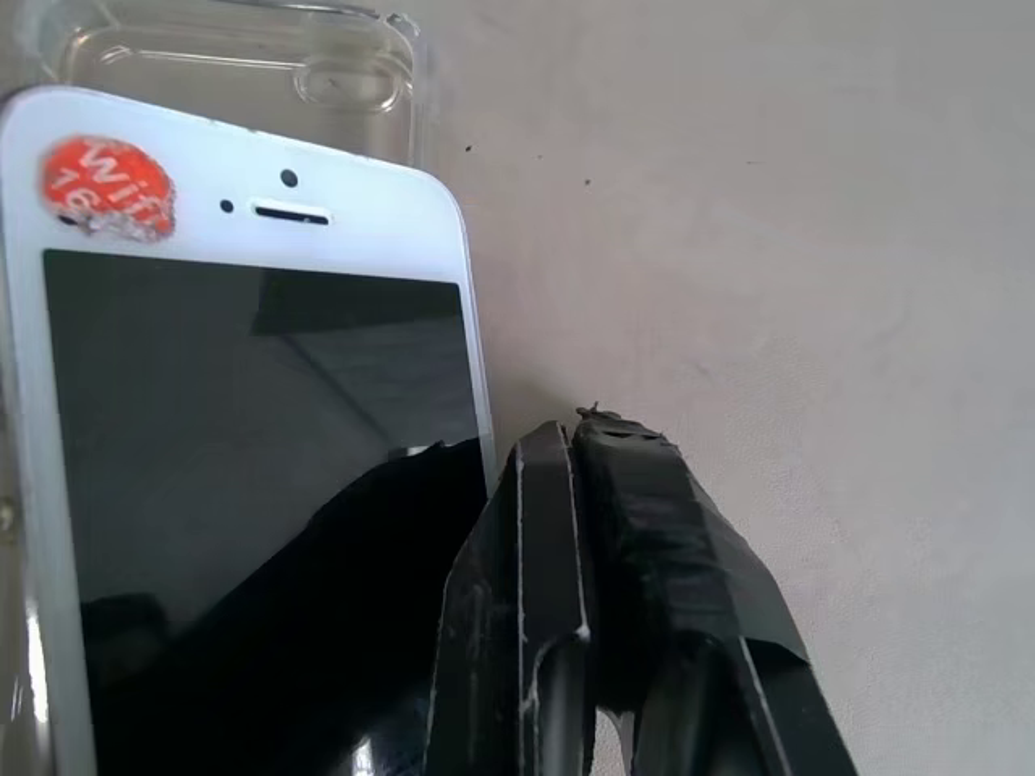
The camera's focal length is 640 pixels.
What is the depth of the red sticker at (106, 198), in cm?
7.6
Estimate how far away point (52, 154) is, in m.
0.07
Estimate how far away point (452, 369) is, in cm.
9.9
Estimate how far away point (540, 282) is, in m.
0.11
